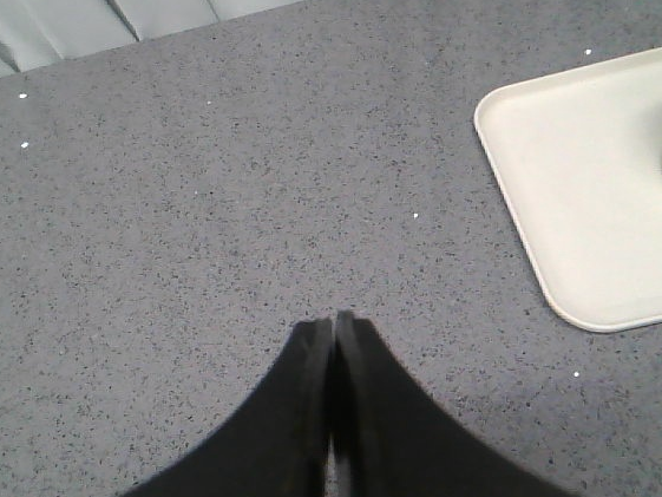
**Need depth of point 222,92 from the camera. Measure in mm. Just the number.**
557

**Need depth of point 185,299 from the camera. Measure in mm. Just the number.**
443

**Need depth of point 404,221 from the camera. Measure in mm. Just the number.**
442

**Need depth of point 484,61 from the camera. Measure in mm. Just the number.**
512

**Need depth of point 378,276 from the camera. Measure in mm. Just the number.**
422

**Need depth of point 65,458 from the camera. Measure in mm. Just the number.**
397

